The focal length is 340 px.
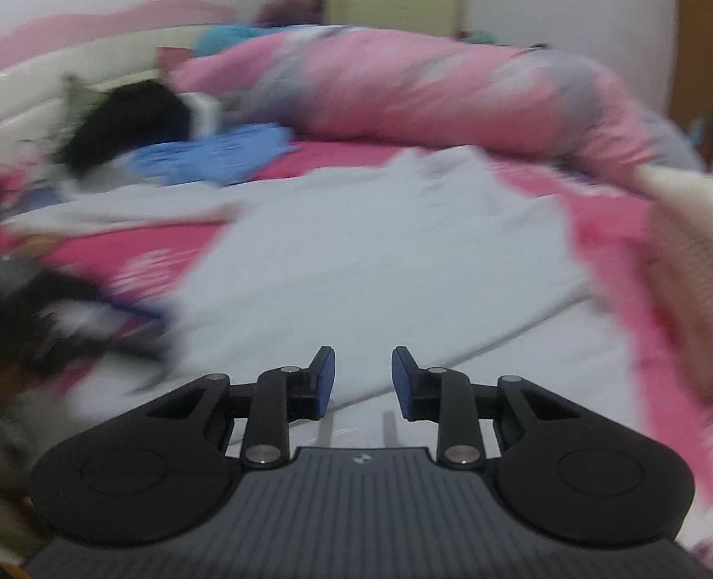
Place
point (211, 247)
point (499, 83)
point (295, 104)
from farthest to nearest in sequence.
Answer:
point (295, 104), point (499, 83), point (211, 247)

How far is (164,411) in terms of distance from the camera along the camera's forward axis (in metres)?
0.066

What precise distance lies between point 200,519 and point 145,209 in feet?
1.553

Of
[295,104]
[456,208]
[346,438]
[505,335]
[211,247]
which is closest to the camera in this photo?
[346,438]

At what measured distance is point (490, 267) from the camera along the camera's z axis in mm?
329

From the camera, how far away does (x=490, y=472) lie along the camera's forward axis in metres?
0.053

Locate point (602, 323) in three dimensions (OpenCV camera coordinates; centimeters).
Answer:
(22.0, 3.2, 24.5)

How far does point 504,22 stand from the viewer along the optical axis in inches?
59.12

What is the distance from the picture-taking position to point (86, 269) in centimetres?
31.3

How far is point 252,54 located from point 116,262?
21.55 inches

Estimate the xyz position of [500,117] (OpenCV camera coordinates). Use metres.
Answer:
(0.276, -0.329, 0.546)

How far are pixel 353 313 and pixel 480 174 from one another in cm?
34.0

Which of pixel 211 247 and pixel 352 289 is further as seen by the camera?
pixel 211 247

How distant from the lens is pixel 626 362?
0.208m

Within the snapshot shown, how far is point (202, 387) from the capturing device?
79mm

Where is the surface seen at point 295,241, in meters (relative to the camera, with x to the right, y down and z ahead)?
(-0.066, -0.051, 0.355)

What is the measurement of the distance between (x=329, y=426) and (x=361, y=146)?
58.1cm

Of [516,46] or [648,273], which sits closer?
[648,273]

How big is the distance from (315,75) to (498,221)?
1.534ft

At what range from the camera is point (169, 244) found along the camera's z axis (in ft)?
1.177

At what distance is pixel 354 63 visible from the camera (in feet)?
1.849

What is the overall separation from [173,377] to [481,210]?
1.343 ft

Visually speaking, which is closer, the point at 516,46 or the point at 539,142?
the point at 539,142
